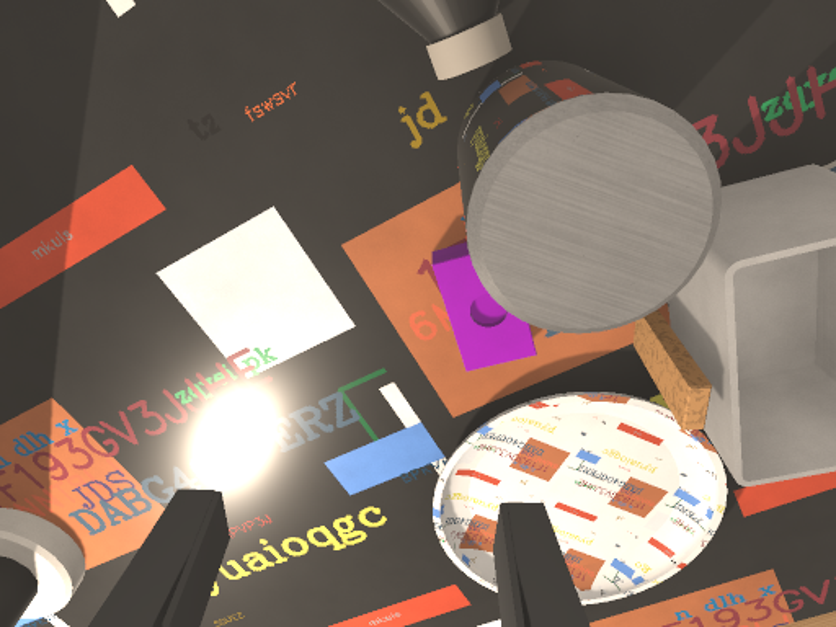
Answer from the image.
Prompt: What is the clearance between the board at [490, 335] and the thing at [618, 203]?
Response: 0.5 cm

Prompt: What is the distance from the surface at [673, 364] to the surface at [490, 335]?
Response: 8.6 cm

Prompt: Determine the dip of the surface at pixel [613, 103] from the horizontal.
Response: 44 deg

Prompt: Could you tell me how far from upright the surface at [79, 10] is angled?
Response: 90 deg

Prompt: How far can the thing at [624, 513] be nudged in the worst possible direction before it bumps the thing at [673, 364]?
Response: 2.3 cm

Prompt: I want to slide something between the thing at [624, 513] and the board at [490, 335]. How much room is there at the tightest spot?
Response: 2.8 cm

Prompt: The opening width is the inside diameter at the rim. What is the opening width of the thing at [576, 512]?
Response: 16.4 cm

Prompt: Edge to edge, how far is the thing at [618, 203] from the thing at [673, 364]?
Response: 6.3 cm

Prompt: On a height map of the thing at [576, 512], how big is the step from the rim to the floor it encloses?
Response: 1.3 cm

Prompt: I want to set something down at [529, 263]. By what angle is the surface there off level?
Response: 0 deg

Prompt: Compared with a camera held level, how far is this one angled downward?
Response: 62 deg

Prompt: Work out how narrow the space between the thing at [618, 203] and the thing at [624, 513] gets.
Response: 9.1 cm

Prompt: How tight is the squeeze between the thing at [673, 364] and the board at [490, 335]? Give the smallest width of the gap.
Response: 5.3 cm

